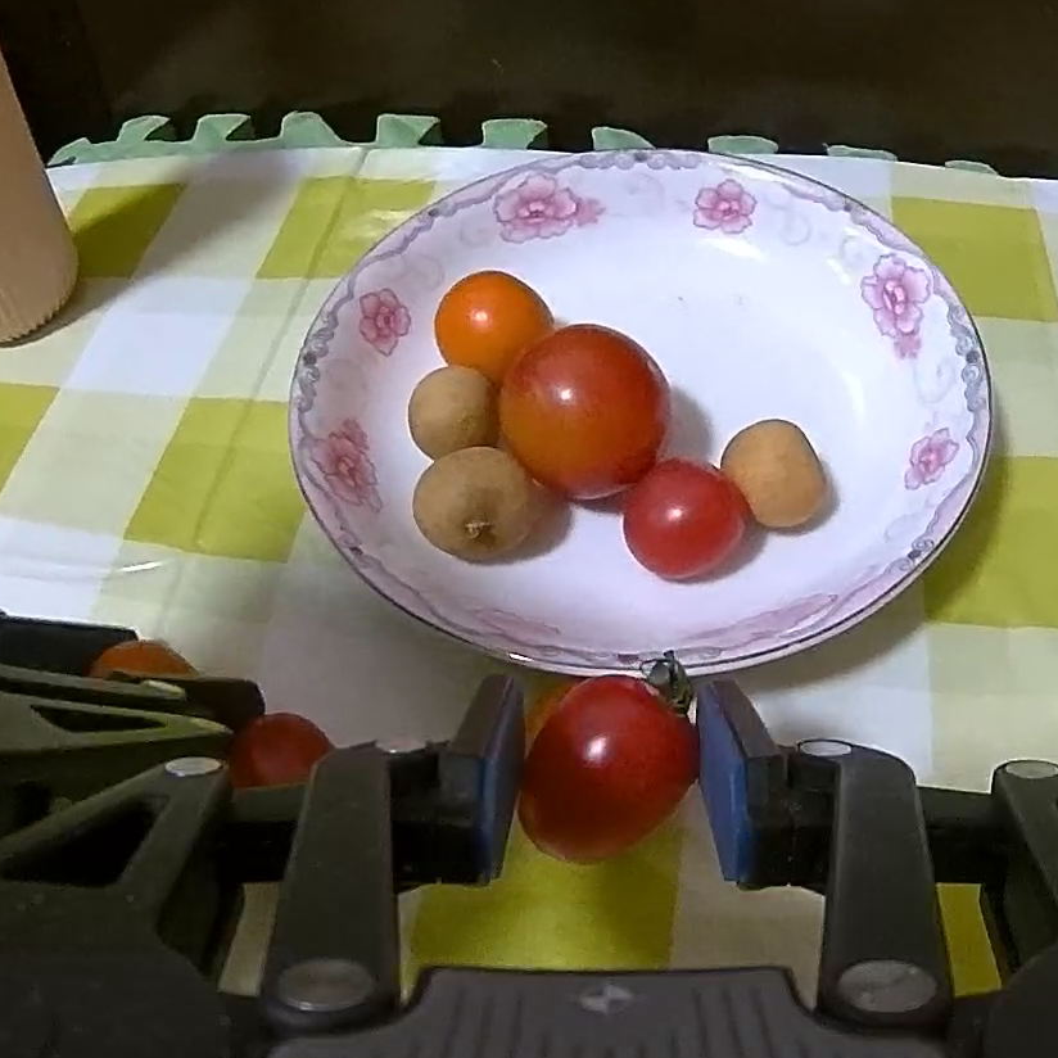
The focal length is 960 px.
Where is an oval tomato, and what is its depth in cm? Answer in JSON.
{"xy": [584, 396], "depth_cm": 22.7}
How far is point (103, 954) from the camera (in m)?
0.06
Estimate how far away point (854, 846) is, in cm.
7.8
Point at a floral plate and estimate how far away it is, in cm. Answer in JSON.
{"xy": [777, 297], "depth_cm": 29.0}
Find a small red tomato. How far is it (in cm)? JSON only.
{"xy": [613, 755], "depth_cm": 13.5}
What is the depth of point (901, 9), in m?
0.30
